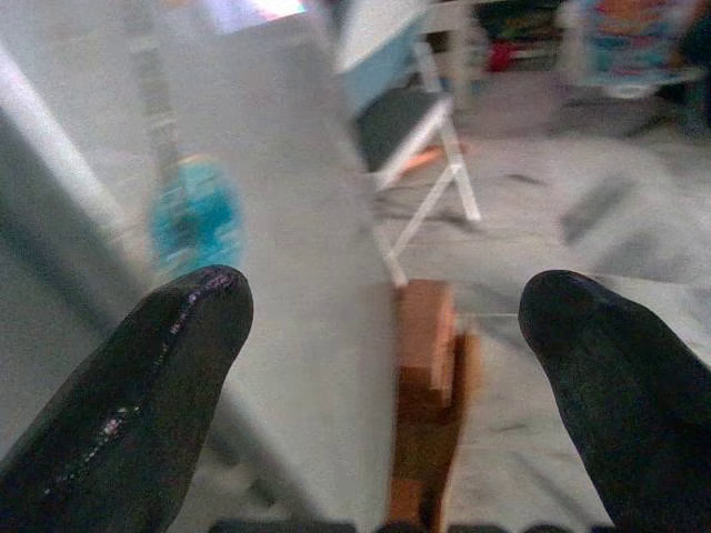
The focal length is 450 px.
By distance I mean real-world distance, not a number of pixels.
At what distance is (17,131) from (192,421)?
12.7cm

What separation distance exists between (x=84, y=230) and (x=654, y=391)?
182mm

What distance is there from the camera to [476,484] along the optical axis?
0.801 meters

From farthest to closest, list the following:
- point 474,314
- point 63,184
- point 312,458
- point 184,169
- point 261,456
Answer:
point 474,314 → point 312,458 → point 261,456 → point 184,169 → point 63,184

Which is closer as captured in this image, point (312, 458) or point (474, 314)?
point (312, 458)

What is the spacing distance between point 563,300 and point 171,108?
0.199 m

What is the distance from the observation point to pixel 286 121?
14.31 inches

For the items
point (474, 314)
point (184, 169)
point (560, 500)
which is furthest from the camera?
point (474, 314)

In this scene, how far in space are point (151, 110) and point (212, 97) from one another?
0.179 feet

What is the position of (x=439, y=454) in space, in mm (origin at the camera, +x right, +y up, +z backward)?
(144, -334, -804)

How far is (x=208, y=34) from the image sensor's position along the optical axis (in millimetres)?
249

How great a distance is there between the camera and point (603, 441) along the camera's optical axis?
0.246ft

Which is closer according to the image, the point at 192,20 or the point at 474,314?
the point at 192,20

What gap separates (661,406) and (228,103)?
0.263m

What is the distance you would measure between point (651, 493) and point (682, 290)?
1124mm

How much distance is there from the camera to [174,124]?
0.217 metres

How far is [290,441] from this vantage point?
32.7 cm

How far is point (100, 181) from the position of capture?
0.572 ft

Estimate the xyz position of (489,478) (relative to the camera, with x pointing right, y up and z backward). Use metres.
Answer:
(0.234, -0.376, -0.804)

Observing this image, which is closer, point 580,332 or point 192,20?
point 580,332

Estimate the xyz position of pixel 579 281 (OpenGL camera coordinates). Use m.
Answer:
(0.045, -0.003, -0.091)

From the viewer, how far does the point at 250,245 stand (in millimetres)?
283

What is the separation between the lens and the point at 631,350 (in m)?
0.070
